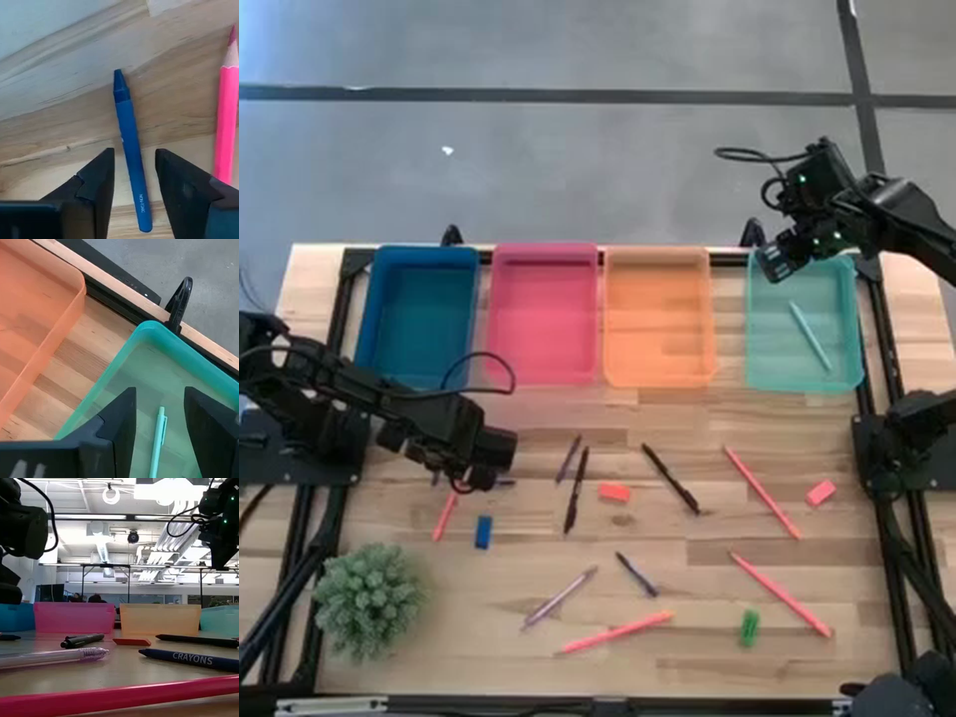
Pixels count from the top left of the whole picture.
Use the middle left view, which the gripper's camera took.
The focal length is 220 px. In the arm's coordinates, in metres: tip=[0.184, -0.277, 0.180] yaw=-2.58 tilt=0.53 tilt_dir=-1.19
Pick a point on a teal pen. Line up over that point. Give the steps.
Teal pen: at (158, 437)
Spot straight below the gripper: (135, 395)
Error right in the image ≈ 0.031 m
Error up in the image ≈ -0.056 m
Image right, in the arm's axes = (cos(yaw), sin(yaw)) = (cos(-2.58), sin(-2.58)) = (-0.846, -0.533)
Image up, in the arm's axes = (-sin(yaw), cos(yaw)) = (0.533, -0.846)
Move = error right × image right + error up × image up = 0.031 × (-0.846, -0.533) + (-0.056) × (0.533, -0.846) = (-0.056, 0.031) m
Target = tip + move = (0.184, -0.277) + (-0.056, 0.031) = (0.128, -0.246) m
Length of the move = √((-0.056)² + 0.031²) = 0.064 m
Already lined up (within 0.02 m)? 0.064 ≥ 0.02, so no
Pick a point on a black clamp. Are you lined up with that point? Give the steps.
Black clamp: at (178, 299)
Spot straight below the gripper: (135, 395)
Error right in the image ≈ 0.055 m
Error up in the image ≈ 0.129 m
Image right, in the arm's axes = (cos(yaw), sin(yaw)) = (cos(-2.58), sin(-2.58)) = (-0.846, -0.533)
Image up, in the arm's axes = (-sin(yaw), cos(yaw)) = (0.533, -0.846)
Move = error right × image right + error up × image up = 0.055 × (-0.846, -0.533) + 0.129 × (0.533, -0.846) = (0.022, -0.138) m
Target = tip + move = (0.184, -0.277) + (0.022, -0.138) = (0.206, -0.415) m
Length of the move = √(0.022² + (-0.138)²) = 0.140 m
Lined up (within 0.02 m)? 0.140 ≥ 0.02, so no
